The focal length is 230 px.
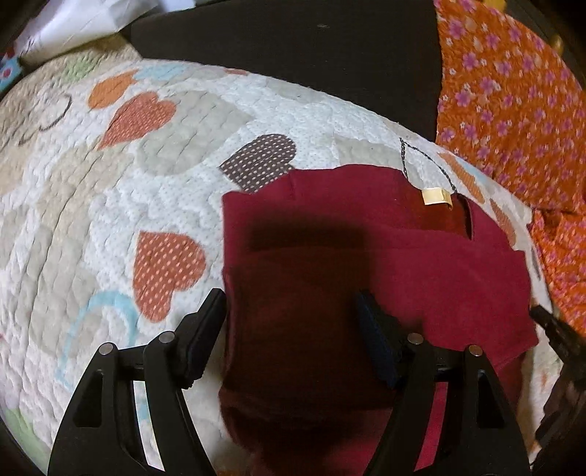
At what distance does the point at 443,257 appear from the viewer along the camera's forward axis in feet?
0.501

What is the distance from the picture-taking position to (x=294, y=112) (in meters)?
0.225

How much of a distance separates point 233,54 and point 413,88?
0.979ft

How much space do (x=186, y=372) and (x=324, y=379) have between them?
73 mm

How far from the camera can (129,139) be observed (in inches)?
6.46

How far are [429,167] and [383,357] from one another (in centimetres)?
25.7

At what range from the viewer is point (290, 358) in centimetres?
10.5

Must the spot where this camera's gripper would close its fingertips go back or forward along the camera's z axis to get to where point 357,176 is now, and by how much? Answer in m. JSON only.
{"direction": "forward", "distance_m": 0.057}

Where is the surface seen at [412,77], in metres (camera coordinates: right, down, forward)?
(0.192, -0.255, 0.249)

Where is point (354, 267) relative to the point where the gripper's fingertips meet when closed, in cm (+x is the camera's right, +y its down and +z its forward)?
(4.1, -1.7, 0.7)

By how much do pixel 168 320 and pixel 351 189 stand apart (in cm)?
16.6

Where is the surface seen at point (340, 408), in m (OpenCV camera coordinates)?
(0.027, 0.092, 0.095)

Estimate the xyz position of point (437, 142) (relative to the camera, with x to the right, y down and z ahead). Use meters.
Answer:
(0.280, -0.184, 0.334)

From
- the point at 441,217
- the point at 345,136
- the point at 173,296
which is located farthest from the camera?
the point at 345,136

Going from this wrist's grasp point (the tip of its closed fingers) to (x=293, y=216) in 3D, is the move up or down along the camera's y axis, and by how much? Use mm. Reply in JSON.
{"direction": "up", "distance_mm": 50}

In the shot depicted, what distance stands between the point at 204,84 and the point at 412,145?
289 millimetres

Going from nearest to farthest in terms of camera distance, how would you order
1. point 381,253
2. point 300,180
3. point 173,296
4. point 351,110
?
point 173,296 → point 381,253 → point 300,180 → point 351,110

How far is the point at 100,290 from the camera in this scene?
4.42 inches

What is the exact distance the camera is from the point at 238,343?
4.23 inches

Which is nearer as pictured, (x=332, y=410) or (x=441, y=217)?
(x=332, y=410)

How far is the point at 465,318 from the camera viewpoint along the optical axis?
0.429ft

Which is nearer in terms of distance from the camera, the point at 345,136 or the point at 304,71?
the point at 345,136

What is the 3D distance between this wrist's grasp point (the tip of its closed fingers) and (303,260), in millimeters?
24

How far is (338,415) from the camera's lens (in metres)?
0.094

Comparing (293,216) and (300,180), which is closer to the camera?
(293,216)

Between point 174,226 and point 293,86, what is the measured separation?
25.3cm

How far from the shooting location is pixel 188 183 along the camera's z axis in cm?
16.1
